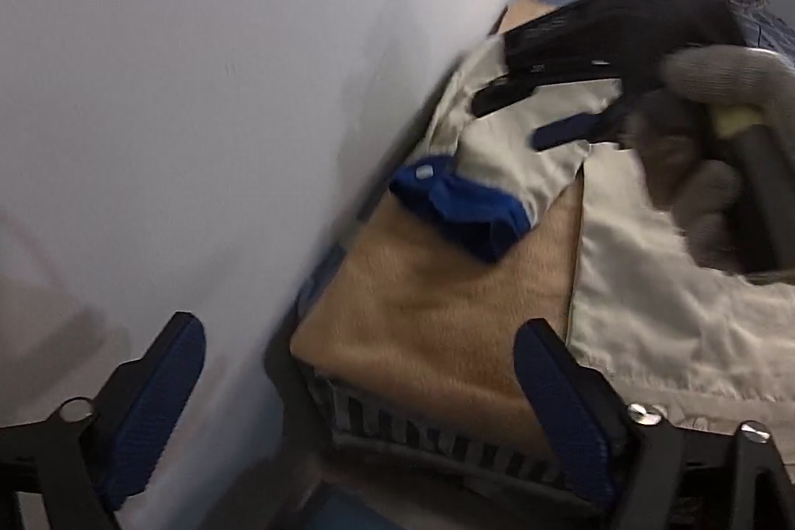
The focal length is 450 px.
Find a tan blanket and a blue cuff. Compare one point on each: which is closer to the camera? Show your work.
Tan blanket: at (425, 316), depth ≈ 29.1 cm
Blue cuff: at (461, 201), depth ≈ 34.1 cm
Comparison: 29.1 < 34.1
Answer: tan blanket
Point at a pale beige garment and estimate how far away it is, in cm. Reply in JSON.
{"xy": [713, 316], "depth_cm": 24.6}
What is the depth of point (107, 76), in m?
0.143
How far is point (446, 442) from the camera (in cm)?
28.6
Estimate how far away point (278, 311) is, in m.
0.319
